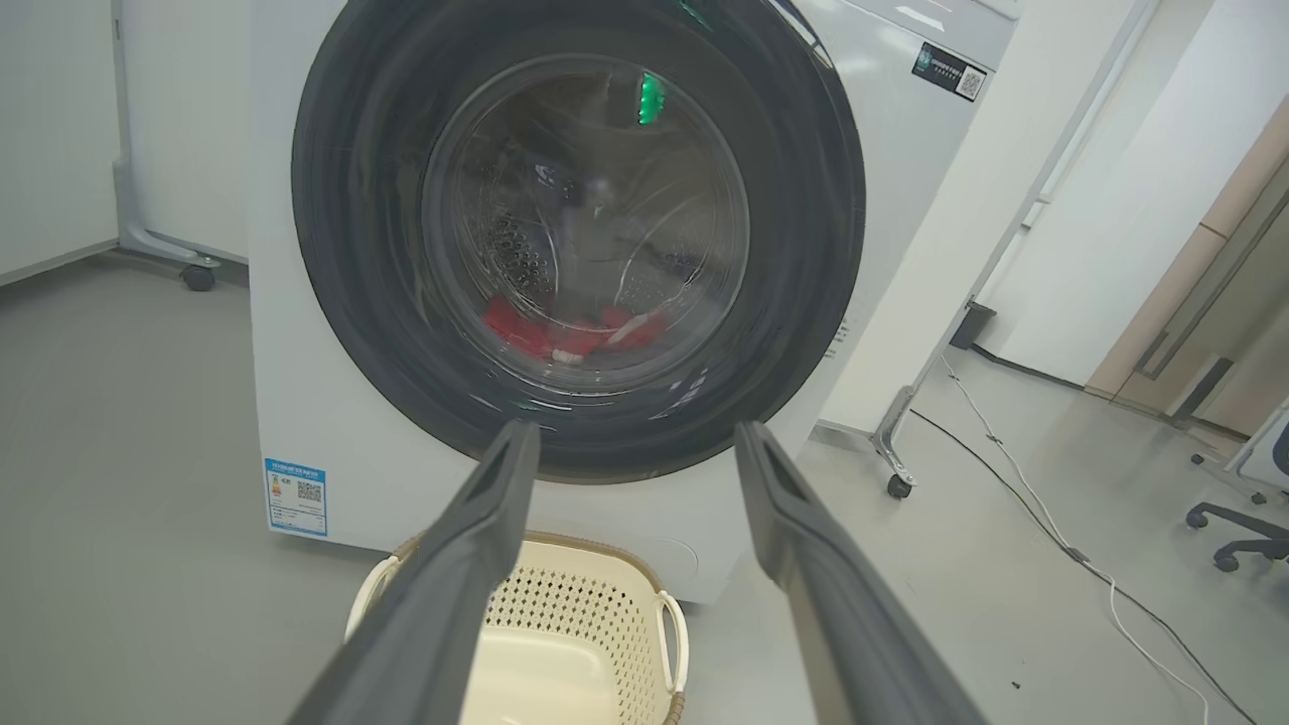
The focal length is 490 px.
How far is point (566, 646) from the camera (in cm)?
56.1
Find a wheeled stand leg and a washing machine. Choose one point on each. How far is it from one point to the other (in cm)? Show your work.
Wheeled stand leg: at (901, 484), depth ≈ 111.1 cm
Washing machine: at (588, 192), depth ≈ 46.7 cm
Difference across the image ≈ 77.5 cm
Depth difference = 111.1 − 46.7 = 64.4 cm
Distance = √(difference across the image² + depth difference²) = √(77.5² + 64.4²) = 100.8 cm
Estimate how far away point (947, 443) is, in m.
1.522
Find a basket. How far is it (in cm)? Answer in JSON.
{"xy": [570, 653], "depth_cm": 55.9}
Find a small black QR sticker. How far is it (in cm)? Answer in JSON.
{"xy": [310, 491], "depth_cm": 53.8}
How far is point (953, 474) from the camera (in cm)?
133.7
